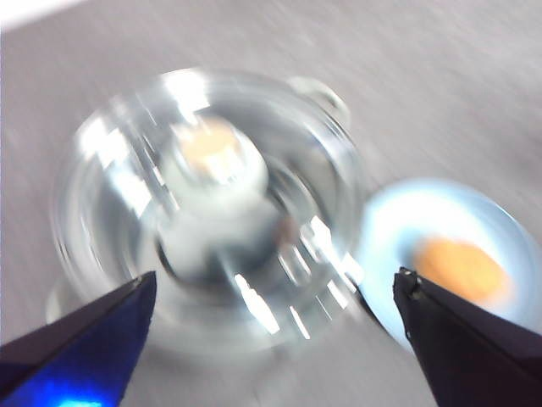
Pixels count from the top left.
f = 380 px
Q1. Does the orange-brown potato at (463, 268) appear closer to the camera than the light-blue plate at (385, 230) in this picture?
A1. yes

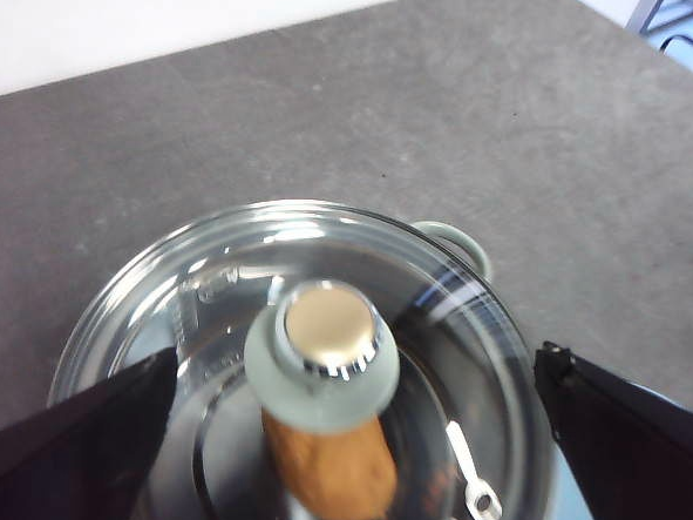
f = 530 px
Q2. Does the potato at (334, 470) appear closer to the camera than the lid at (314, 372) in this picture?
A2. no

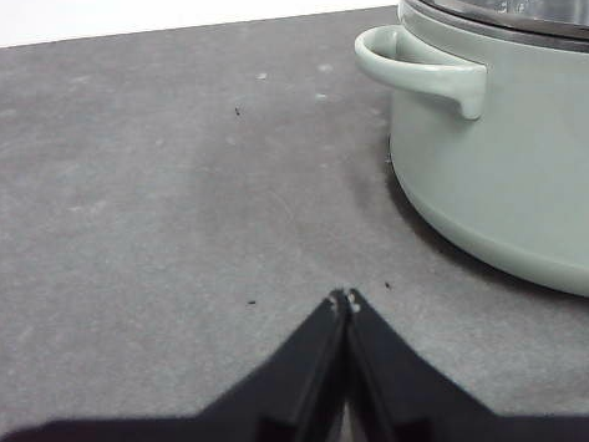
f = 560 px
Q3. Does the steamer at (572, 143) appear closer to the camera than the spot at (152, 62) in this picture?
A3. yes

